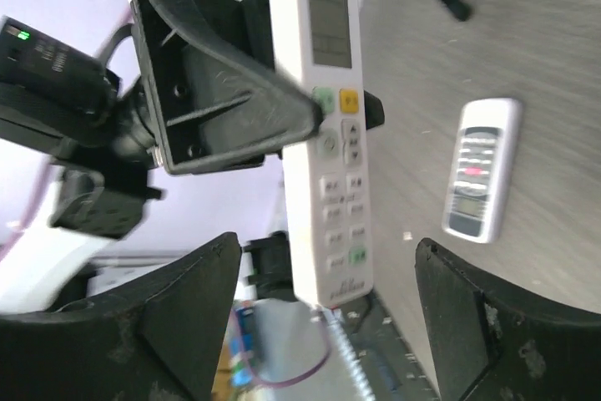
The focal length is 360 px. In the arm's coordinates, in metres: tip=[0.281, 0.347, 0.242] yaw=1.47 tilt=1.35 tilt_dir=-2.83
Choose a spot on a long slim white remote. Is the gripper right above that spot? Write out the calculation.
Long slim white remote: pixel (315, 24)
Spot straight below the gripper: (339, 243)
Gap right in the picture: about 0.019 m, ignoring height (the point only appears left of the landing spot because of the viewpoint)
Gap up in the picture: about 0.085 m
Picture right, in the arm's axes = (cos(yaw), sin(yaw)) = (cos(1.47), sin(1.47)) = (0.101, 0.995)
Picture up, in the arm's axes = (-sin(yaw), cos(yaw)) = (-0.995, 0.101)
Move = gap right * picture right + gap up * picture up = 0.019 * (0.101, 0.995) + 0.085 * (-0.995, 0.101) = (-0.083, 0.027) m
Target = tip + move = (0.281, 0.347) + (-0.083, 0.027) = (0.198, 0.374) m
Distance to move = sqrt((-0.083)^2 + 0.027^2) = 0.087 m
Lined up (within 0.02 m)? 0.087 >= 0.02, so no
